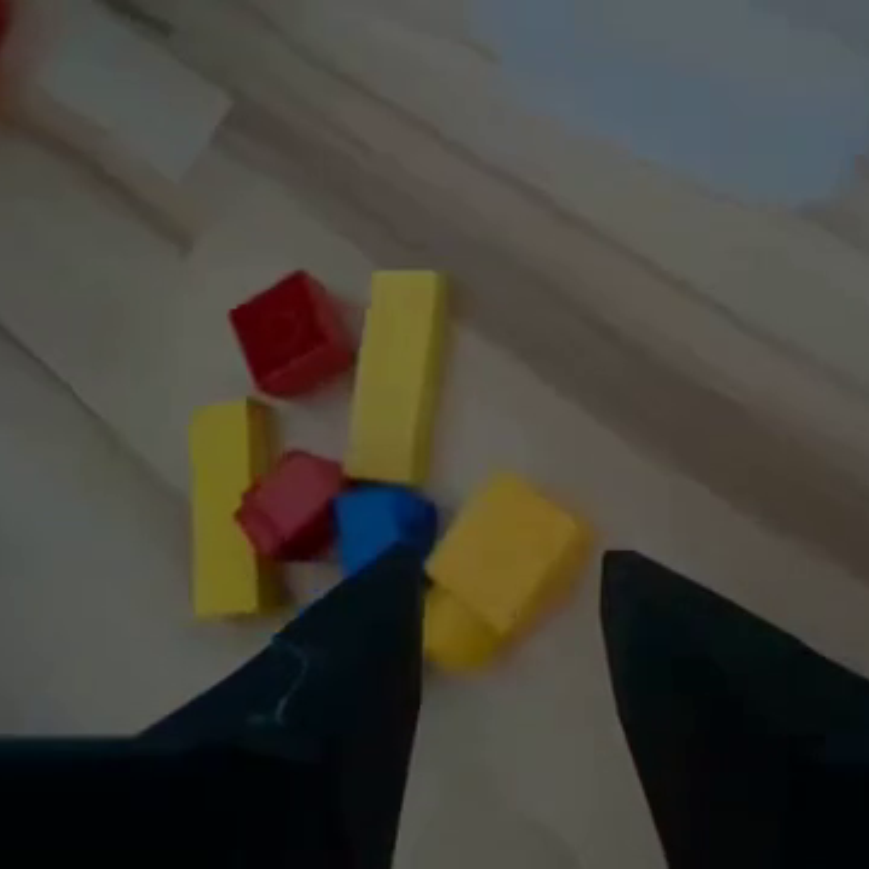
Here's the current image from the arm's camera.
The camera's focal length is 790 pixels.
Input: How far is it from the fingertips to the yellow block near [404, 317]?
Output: 16.8 cm
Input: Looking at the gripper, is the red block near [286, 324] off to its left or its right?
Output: Left
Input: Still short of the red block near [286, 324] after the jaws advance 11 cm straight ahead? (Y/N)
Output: Y
